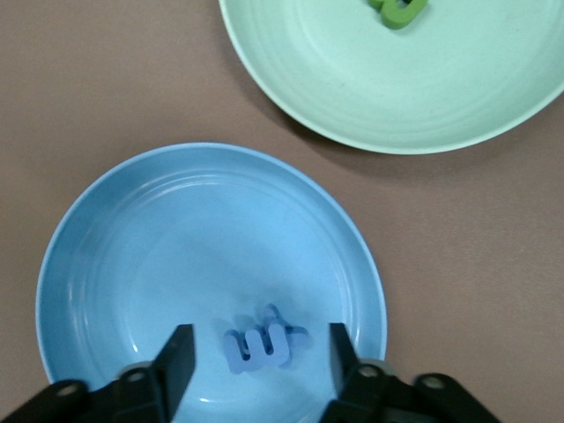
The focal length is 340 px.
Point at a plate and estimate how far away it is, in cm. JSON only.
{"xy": [133, 239], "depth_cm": 21.3}
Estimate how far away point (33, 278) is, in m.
0.23
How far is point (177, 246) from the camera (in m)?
0.21
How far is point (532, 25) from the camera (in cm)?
19.0
